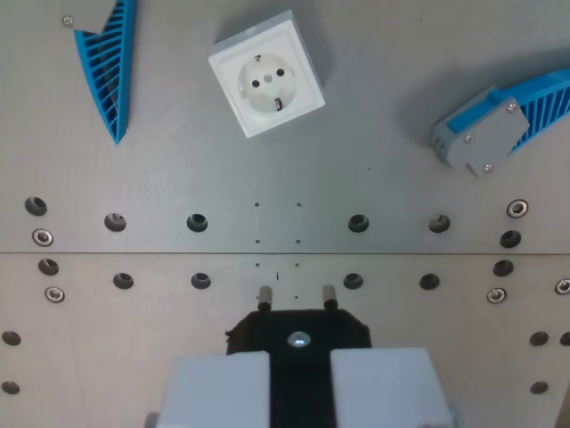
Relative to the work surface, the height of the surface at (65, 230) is 0.0 cm.
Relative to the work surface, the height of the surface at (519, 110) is 3.9 cm.
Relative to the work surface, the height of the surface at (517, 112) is 3.9 cm.
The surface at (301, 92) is 5.0 cm above the work surface.
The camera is 41.7 cm above the work surface.
